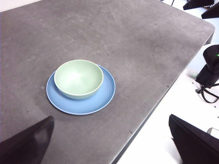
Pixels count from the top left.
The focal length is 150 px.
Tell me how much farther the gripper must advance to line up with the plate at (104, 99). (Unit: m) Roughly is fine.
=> around 0.31 m
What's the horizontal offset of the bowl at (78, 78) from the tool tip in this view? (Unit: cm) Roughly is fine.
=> left: 11 cm
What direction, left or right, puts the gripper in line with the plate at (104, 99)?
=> left
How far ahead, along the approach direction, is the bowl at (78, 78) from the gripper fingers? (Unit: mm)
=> around 372 mm
